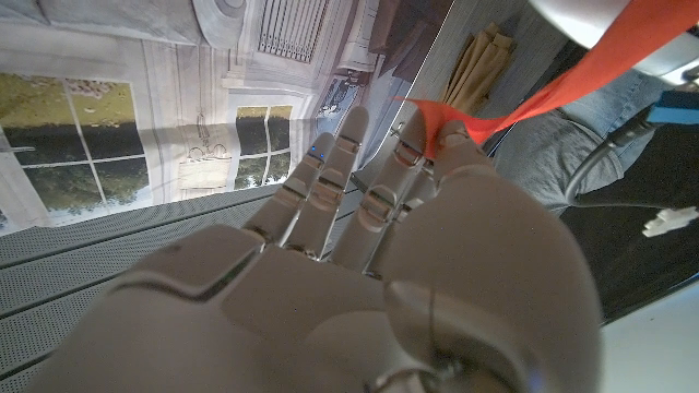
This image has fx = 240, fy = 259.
What's the straight distance from point (400, 59) over to point (134, 70)? (Unit: cm)
79.4 centimetres.

What's the straight distance from point (170, 75) over to point (618, 175)? (Unit: cm)
129.6 centimetres.

What's the straight distance from point (409, 47) over to point (307, 127)? (Unit: cm)
48.9 centimetres.

Can you tell how far point (170, 75) is from the camera? (Unit: cm)
45.1 centimetres.

Let me know how far beyond point (168, 57) point (400, 59) sits along the viewing direction. (Unit: cm)
47.5 centimetres.

Is point (134, 70) or is point (307, 127) the farther one from the camera?
Point (307, 127).

Camera distance of point (618, 175)? (Unit: cm)
82.2 centimetres.

distance camera point (409, 47)
(Unit: cm)
89.6 centimetres.

